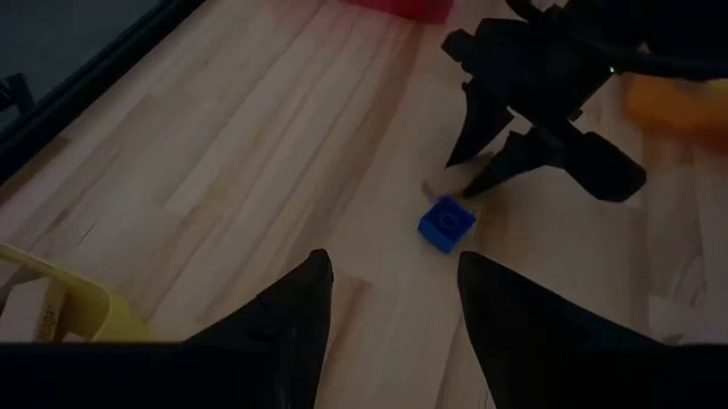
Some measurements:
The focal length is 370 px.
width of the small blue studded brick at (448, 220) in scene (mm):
33
